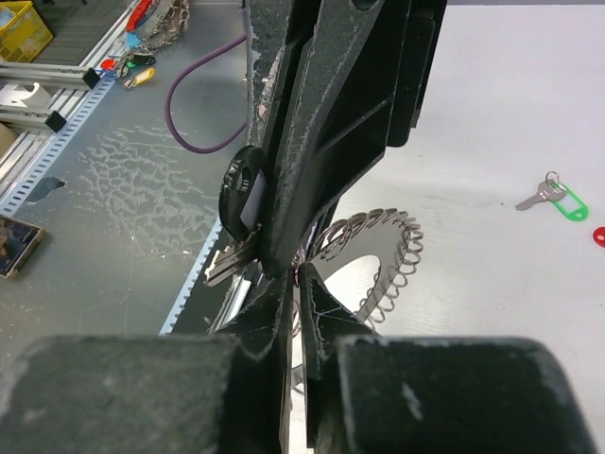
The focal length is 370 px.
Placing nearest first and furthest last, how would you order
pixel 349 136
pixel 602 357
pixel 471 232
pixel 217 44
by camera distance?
pixel 349 136 < pixel 602 357 < pixel 471 232 < pixel 217 44

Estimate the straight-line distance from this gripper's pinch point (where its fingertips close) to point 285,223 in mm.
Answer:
51

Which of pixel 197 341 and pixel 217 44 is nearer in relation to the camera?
pixel 197 341

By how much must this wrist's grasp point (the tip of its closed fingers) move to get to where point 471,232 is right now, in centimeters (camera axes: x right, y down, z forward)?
(17.9, -1.3, 23.7)

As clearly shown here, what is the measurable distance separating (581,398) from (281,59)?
0.36 metres

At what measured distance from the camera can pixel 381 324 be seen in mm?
362

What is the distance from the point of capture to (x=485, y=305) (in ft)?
1.15

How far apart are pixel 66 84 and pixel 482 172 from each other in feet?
2.38

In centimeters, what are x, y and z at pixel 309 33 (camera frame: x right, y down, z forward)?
(0.2, -5.6, 10.5)

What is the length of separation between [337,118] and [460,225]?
1.041 feet

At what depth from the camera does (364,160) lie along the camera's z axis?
14.1 cm

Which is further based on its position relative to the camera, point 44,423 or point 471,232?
point 471,232

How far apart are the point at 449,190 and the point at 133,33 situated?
2.191ft

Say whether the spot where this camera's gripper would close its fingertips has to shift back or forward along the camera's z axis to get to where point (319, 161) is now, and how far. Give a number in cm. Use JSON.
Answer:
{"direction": "back", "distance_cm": 3.5}

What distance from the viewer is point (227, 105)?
563mm

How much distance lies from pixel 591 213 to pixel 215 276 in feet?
1.39

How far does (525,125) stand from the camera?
434mm

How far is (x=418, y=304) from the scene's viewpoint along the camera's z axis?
364mm

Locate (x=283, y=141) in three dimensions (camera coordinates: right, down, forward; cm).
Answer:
(-0.5, -2.4, 10.1)

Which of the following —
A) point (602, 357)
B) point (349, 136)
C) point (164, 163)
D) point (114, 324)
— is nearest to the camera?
point (349, 136)

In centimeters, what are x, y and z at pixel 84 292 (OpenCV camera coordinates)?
(-27.0, 8.0, 45.3)

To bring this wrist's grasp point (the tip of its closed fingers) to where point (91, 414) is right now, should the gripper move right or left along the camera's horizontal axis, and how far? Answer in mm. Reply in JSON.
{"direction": "left", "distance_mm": 16}

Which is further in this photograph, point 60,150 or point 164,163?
point 60,150

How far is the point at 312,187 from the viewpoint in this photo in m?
0.12

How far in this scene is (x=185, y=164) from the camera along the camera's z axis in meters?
0.52

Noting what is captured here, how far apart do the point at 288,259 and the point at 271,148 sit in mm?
33

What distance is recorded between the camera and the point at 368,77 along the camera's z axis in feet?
0.42
